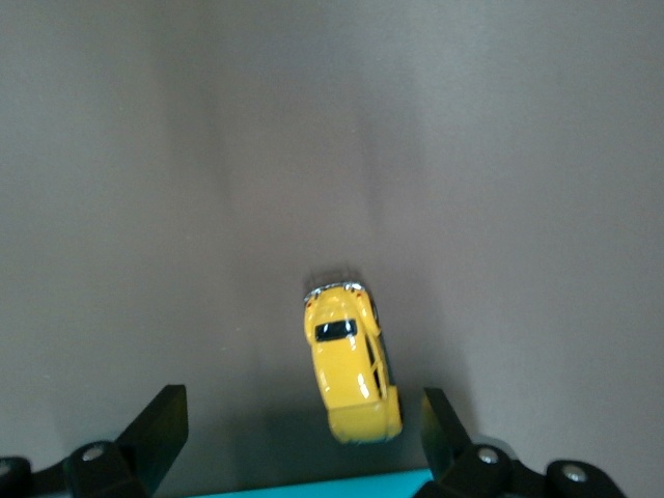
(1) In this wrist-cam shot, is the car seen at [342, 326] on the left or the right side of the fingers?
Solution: right
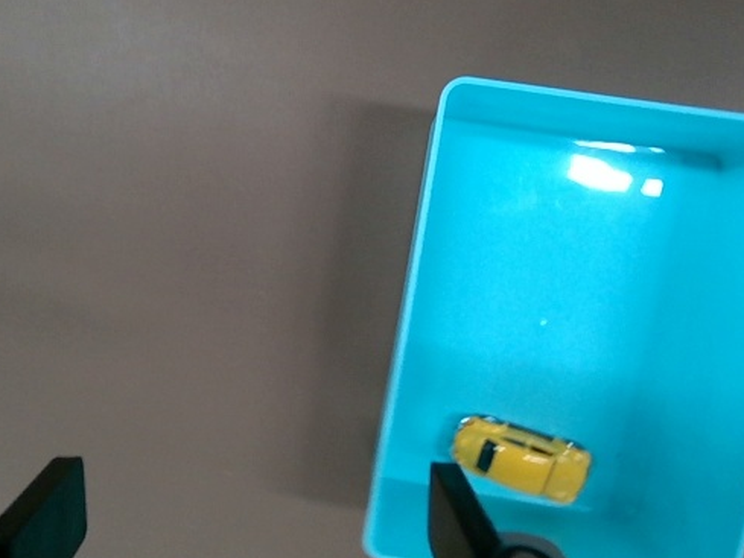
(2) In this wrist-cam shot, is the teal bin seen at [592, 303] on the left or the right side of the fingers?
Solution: right
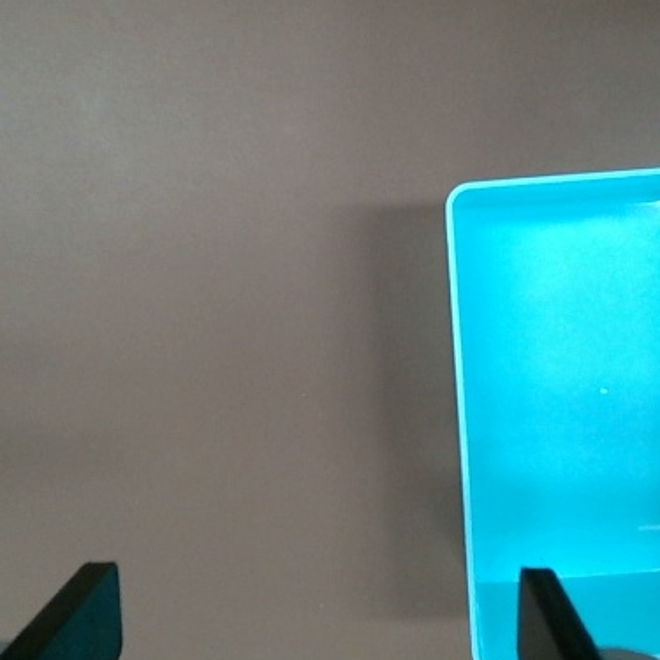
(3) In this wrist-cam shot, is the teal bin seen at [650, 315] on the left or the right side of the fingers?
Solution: right
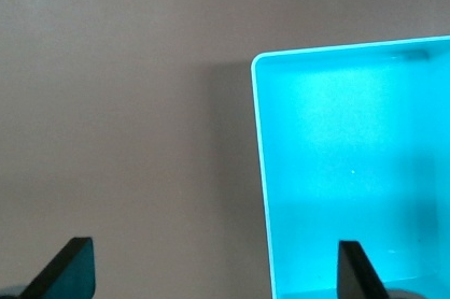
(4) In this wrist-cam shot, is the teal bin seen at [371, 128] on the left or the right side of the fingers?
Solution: right
